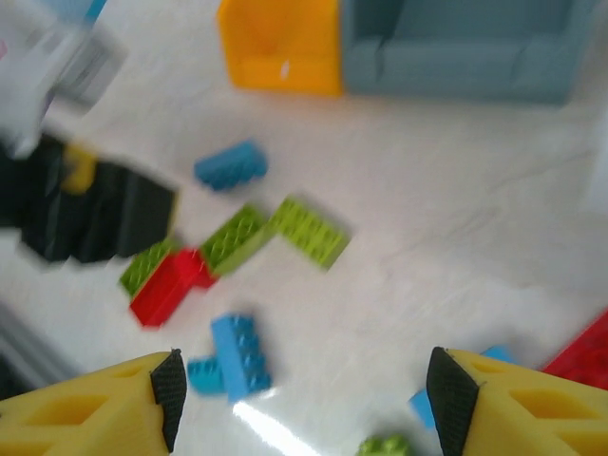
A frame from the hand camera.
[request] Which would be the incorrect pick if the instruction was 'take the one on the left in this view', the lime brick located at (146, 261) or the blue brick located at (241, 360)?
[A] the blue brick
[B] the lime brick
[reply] [A]
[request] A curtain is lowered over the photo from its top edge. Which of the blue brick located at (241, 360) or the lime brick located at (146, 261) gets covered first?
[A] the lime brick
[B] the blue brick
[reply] [A]
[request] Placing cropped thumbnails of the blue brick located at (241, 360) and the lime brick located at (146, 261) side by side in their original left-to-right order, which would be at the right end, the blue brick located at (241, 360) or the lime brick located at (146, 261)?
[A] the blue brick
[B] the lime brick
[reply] [A]
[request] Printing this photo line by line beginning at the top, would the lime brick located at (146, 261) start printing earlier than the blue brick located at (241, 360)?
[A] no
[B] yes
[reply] [B]
